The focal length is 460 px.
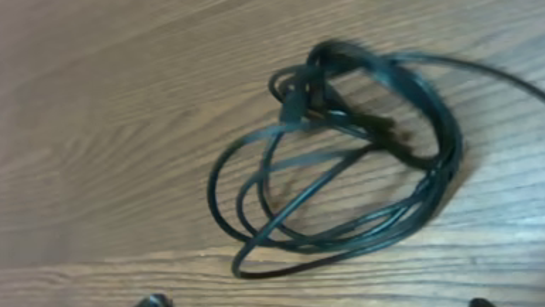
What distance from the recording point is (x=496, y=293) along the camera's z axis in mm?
253

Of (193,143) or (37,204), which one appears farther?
(37,204)

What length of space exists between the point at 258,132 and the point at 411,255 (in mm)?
146

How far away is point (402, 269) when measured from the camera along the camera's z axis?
28.6cm

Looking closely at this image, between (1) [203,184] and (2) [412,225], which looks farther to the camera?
(1) [203,184]

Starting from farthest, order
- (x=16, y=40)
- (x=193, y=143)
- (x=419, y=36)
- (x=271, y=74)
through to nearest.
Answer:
(x=16, y=40) > (x=193, y=143) > (x=271, y=74) > (x=419, y=36)

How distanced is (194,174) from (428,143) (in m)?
0.196

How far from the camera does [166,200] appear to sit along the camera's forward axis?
0.406m

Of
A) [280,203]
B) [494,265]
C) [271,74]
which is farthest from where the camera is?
[271,74]

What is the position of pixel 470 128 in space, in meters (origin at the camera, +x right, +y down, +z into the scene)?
(0.125, -0.016, 0.277)

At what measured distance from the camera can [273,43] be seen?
373 mm

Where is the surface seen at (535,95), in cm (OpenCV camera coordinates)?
(15.8, -3.5, 25.9)

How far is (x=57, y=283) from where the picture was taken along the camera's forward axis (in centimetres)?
46.2

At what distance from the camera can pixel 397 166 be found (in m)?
0.299

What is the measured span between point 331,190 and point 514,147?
12.3 centimetres

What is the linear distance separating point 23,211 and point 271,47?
32.8 centimetres

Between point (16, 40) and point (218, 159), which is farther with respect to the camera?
point (16, 40)

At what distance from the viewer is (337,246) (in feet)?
1.022

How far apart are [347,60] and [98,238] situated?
28.1cm

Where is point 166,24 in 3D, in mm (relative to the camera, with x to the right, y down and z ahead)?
(-98, -121, 445)

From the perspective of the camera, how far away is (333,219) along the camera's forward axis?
0.318 m

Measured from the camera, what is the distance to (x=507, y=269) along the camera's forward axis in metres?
0.252

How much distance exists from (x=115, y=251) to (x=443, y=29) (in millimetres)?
333
